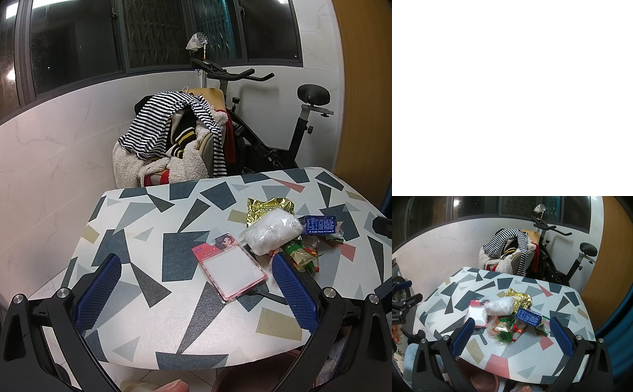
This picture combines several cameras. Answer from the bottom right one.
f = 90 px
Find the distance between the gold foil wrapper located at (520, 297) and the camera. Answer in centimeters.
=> Estimated at 43.1 centimeters.
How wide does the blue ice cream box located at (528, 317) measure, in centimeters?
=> Around 4.5 centimeters across.
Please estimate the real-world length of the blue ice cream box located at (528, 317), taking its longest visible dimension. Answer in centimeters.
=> Somewhere around 8.6 centimeters.
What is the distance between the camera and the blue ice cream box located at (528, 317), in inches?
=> Depth: 11.8 inches.
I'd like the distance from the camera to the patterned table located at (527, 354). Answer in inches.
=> Somewhere near 10.1 inches.
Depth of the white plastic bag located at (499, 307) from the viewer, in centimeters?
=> Maybe 30.9 centimeters.
